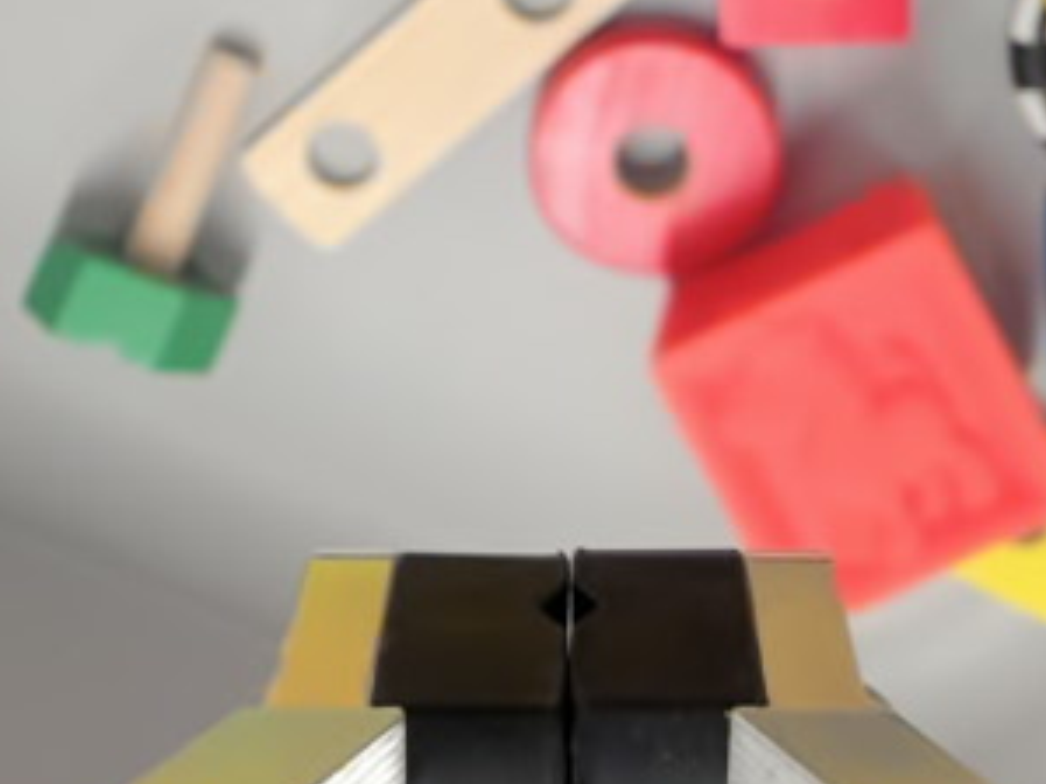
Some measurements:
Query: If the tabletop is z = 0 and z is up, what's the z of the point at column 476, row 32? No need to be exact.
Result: 0cm
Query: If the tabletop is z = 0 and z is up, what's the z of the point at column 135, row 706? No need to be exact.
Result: 4cm
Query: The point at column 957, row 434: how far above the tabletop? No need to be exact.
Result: 6cm
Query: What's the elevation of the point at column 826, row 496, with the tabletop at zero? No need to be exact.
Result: 6cm
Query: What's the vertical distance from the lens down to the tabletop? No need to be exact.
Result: 32cm
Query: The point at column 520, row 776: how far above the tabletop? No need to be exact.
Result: 23cm
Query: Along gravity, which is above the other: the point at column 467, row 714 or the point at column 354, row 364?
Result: The point at column 467, row 714
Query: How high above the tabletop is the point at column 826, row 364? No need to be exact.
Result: 5cm
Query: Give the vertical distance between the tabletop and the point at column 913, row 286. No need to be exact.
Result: 5cm
